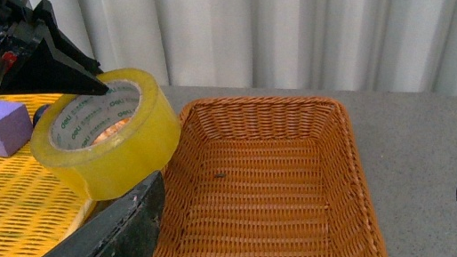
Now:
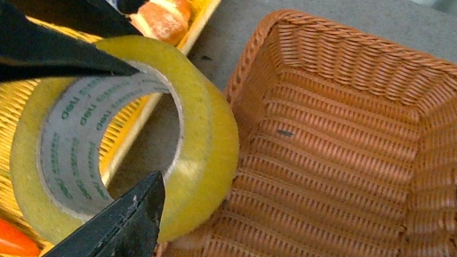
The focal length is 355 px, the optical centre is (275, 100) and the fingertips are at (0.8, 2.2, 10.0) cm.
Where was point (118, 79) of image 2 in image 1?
[96, 103]
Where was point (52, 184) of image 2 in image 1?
[60, 148]
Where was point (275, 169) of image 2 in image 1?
[218, 198]
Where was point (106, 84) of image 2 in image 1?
[87, 109]
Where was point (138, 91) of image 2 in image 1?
[107, 119]
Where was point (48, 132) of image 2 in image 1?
[54, 130]
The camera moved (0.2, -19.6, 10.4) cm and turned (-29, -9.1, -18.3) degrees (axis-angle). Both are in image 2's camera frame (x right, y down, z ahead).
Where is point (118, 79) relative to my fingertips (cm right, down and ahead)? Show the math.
Same point in image 1: (96, 103)
Lens distortion: small
With the camera's turn undone = (96, 103) rotated by (29, 9.1, 18.3) degrees = (177, -141)
Shift in y = -141 - 79 = -220 px
Pixels from centre = -141 - 100 = -241 px
Depth = (focal length × move down - pixels from centre × move ahead) / shift = (355 × (-19.6) - (-241) × 10.4) / (-220) = (-6958 - (-2506.4)) / (-220) = -4451.6 / (-220) = 20.2 cm
Right of the camera = (x - centre x) × depth / focal length = (118 - 275) × 20.2 / 355 = -8.9 cm
Down from the camera = (y - centre y) × depth / focal length = (79 - 100) × 20.2 / 355 = -1.2 cm
Offset = (right, down, depth) - fingertips = (-8.9, -1.2, 20.2) - (0.8, 2.2, 10.0) = (-9.7, -3.4, 10.2) cm
Between the fingers? no
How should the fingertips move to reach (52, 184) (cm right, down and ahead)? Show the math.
Same point in image 1: (60, 148)
Lens distortion: small
With the camera's turn undone = (60, 148) rotated by (29, 9.1, 18.3) degrees = (138, -98)
Shift in y = -98 - 184 = -282 px
Pixels from centre = -98 - 100 = -198 px
Depth = (focal length × move down - pixels from centre × move ahead) / shift = (355 × (-19.6) - (-198) × 10.4) / (-282) = (-6958 - (-2059.2)) / (-282) = -4898.8 / (-282) = 17.4 cm
Right of the camera ≈ -11.1 cm
Down from the camera ≈ 4.2 cm
Offset = (right, down, depth) - fingertips = (-11.1, 4.2, 17.4) - (0.8, 2.2, 10.0) = (-11.9, 2.0, 7.4) cm
Between the fingers? no
